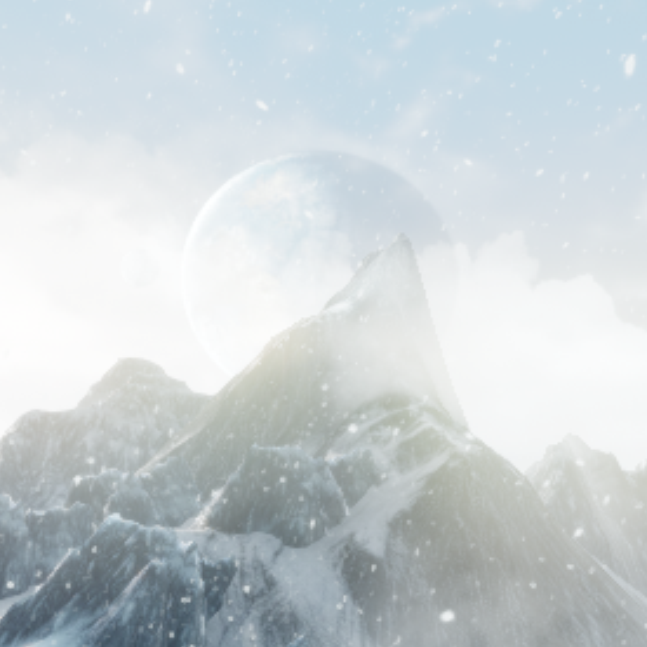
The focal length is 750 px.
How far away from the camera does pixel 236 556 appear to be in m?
30.3

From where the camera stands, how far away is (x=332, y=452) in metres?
41.2

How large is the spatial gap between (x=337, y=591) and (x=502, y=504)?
28.3 feet

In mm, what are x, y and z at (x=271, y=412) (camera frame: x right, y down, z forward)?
(-3440, 6496, 51076)

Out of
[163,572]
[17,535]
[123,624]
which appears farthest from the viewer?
[17,535]

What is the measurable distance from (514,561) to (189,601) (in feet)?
42.3

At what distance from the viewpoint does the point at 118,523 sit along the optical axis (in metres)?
28.6

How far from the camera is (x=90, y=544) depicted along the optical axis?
90.6ft

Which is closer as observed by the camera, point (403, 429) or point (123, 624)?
point (123, 624)

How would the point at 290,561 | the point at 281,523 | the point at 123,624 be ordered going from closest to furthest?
the point at 123,624
the point at 290,561
the point at 281,523

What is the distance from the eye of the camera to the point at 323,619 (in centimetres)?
2667

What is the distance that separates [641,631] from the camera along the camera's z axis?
98.8 ft

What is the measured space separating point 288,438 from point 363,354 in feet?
29.3

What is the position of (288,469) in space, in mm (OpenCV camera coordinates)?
(-1561, 6934, 34201)

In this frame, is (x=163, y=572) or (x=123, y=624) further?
(x=163, y=572)

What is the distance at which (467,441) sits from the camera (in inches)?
1646

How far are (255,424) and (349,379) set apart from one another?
7.22 meters

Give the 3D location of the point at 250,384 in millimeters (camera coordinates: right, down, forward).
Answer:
(-5135, 4825, 53904)

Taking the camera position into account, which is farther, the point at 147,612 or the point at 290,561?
the point at 290,561

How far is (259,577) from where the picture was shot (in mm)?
28979

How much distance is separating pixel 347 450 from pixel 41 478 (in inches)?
2003

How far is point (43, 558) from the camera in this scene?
37479 mm

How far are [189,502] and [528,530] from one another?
70.7 feet
